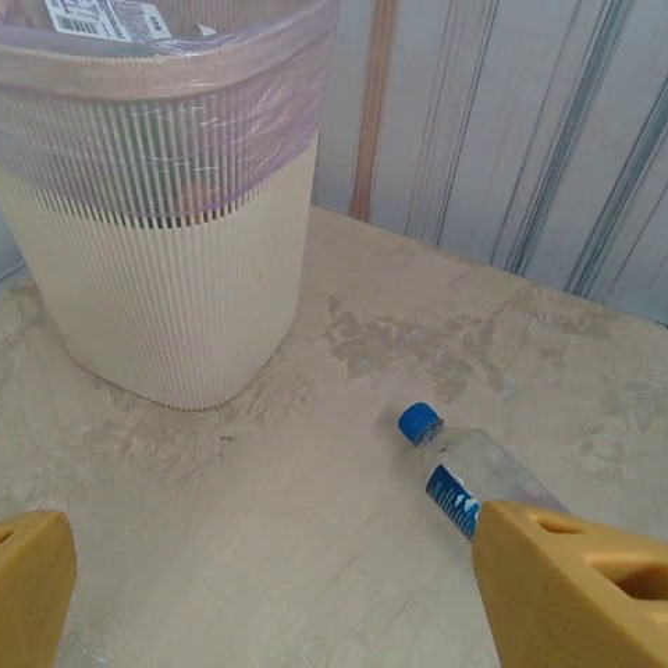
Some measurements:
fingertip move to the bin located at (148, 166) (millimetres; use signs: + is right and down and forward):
-68, -21, 244
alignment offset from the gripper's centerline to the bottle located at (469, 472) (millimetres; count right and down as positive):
141, 183
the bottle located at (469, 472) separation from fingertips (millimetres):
324
